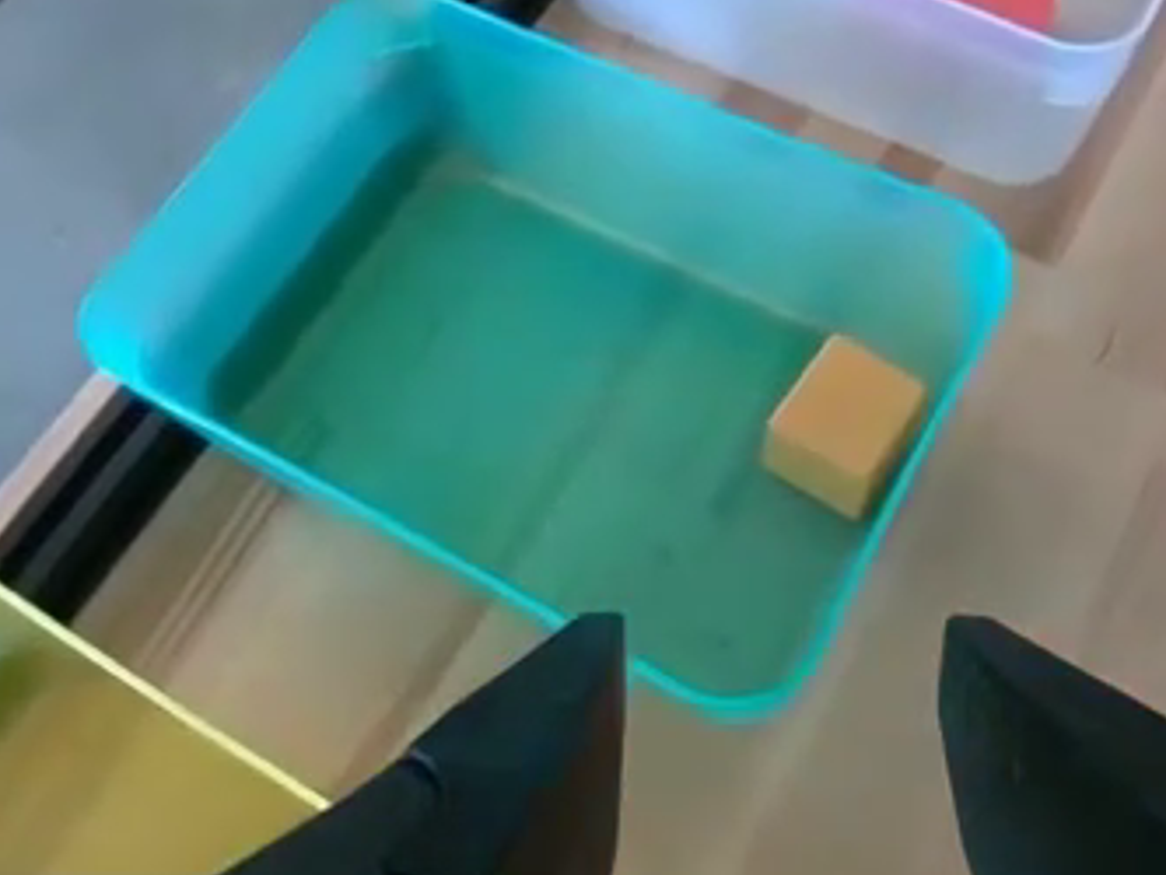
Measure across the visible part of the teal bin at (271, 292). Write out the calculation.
Actual span: about 19.2 cm
Opposite edges: (220, 135), (904, 497)
Apparent span = sqrt((904 - 220)^2 + (497 - 135)^2) = 774 px
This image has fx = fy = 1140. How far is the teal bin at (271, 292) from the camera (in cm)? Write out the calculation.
Distance from the camera = focal length * actual span / apparent span = 1140 * 19.2 / 774 = 28.3 cm
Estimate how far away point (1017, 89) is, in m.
0.293
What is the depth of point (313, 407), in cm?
31.4
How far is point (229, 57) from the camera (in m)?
1.496
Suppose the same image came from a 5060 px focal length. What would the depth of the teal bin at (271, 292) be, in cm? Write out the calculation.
Distance from the camera = focal length * actual span / apparent span = 5060 * 19.2 / 774 = 125.5 cm
